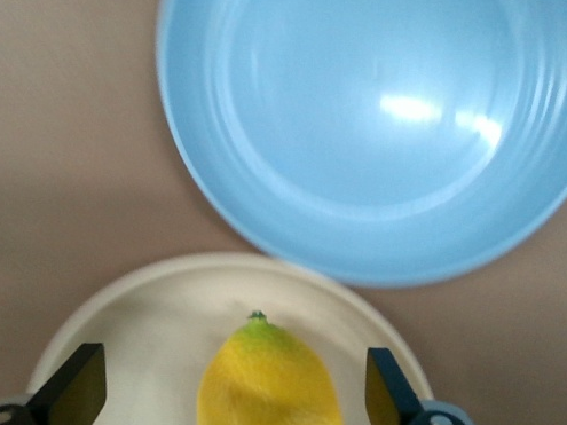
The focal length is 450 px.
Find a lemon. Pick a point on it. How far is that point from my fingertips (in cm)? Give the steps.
Where the fingertips would meet: at (236, 368), depth ≈ 16.4 cm
Lemon: at (270, 395), depth ≈ 17.7 cm
Forward = object depth − fingertip depth = 17.7 − 16.4 = 1.3 cm
Right of the fingertips ≈ 1.3 cm
Down from the fingertips ≈ 1.6 cm
Straight-line distance = √(forward² + right² + down²) = √(1.3² + 1.3² + 1.6²) = 2.4 cm
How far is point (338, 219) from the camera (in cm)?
20.8
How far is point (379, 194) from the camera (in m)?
0.208
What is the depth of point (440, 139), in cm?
20.6
